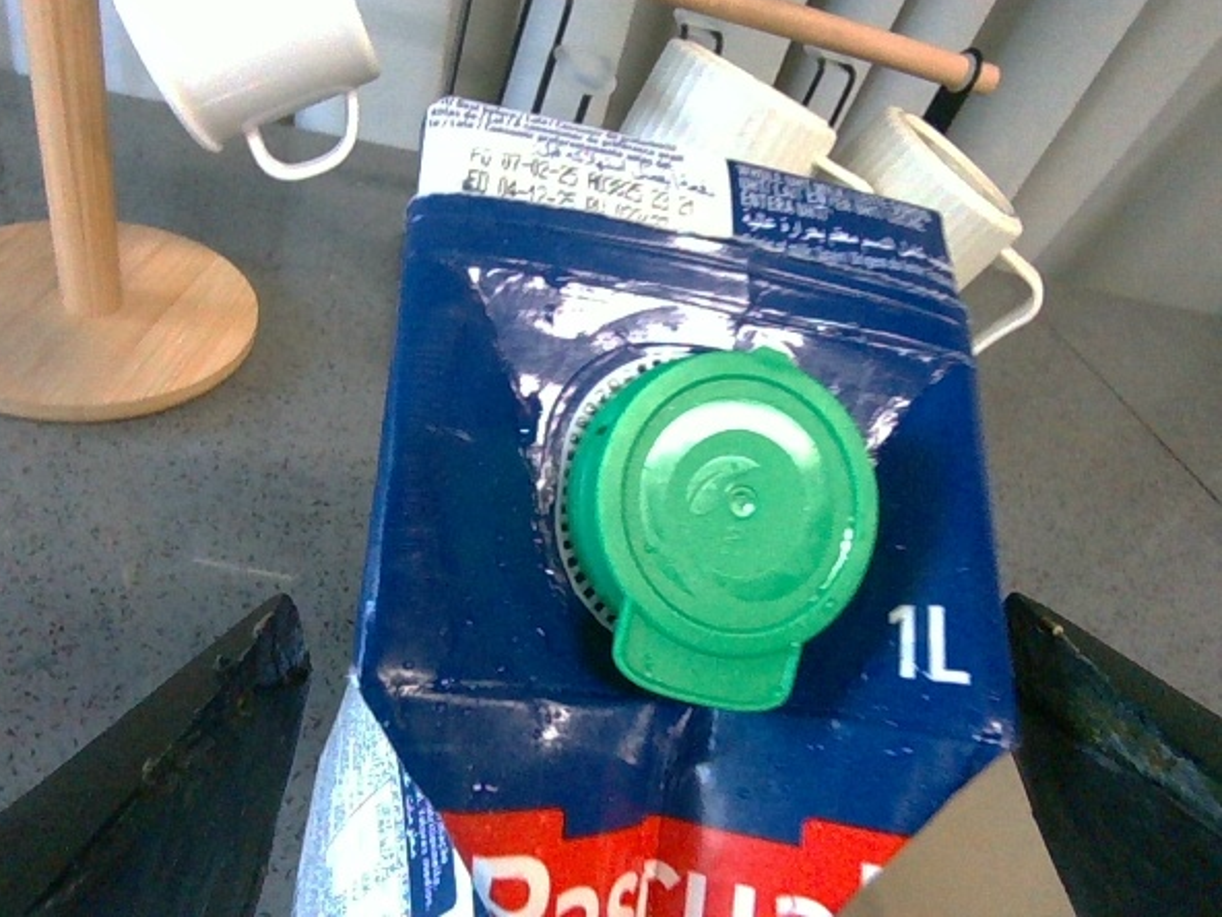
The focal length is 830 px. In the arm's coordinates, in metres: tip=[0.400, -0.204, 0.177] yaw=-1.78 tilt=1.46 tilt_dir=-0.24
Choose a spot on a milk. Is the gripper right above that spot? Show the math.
Milk: at (684, 548)
Where the gripper would land: (633, 606)
Gap right in the image ≈ -0.006 m, ignoring height (the point only appears right of the landing spot because of the viewpoint)
Gap up in the image ≈ -0.016 m, ignoring height (the point only appears above the landing spot because of the viewpoint)
Image right, in the arm's axes = (cos(yaw), sin(yaw)) = (cos(-1.78), sin(-1.78)) = (-0.208, -0.978)
Image up, in the arm's axes = (-sin(yaw), cos(yaw)) = (0.978, -0.208)
Move = gap right * image right + gap up * image up = -0.006 * (-0.208, -0.978) + (-0.016) * (0.978, -0.208) = (-0.014, 0.009) m
New position = tip + move = (0.400, -0.204) + (-0.014, 0.009) = (0.386, -0.195) m
Length of the move = sqrt((-0.014)^2 + 0.009^2) = 0.017 m
Lined up (within 0.02 m)? 0.017 < 0.02, so yes
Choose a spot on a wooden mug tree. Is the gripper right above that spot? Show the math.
Wooden mug tree: at (75, 238)
Where the gripper would land: (633, 606)
Gap right in the image ≈ -0.168 m
Gap up in the image ≈ 0.218 m
Image right, in the arm's axes = (cos(yaw), sin(yaw)) = (cos(-1.78), sin(-1.78)) = (-0.208, -0.978)
Image up, in the arm's axes = (-sin(yaw), cos(yaw)) = (0.978, -0.208)
Move = gap right * image right + gap up * image up = -0.168 * (-0.208, -0.978) + 0.218 * (0.978, -0.208) = (0.248, 0.119) m
New position = tip + move = (0.400, -0.204) + (0.248, 0.119) = (0.648, -0.085) m
Length of the move = sqrt(0.248^2 + 0.119^2) = 0.275 m
Lined up (within 0.02 m)? 0.275 >= 0.02, so no
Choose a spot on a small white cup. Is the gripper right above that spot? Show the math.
Small white cup: at (242, 21)
Where the gripper would land: (633, 606)
Gap right in the image ≈ -0.112 m
Gap up in the image ≈ 0.209 m
Image right, in the arm's axes = (cos(yaw), sin(yaw)) = (cos(-1.78), sin(-1.78)) = (-0.208, -0.978)
Image up, in the arm's axes = (-sin(yaw), cos(yaw)) = (0.978, -0.208)
Move = gap right * image right + gap up * image up = -0.112 * (-0.208, -0.978) + 0.209 * (0.978, -0.208) = (0.228, 0.066) m
New position = tip + move = (0.400, -0.204) + (0.228, 0.066) = (0.628, -0.138) m
Length of the move = sqrt(0.228^2 + 0.066^2) = 0.237 m
Lined up (within 0.02 m)? 0.237 >= 0.02, so no
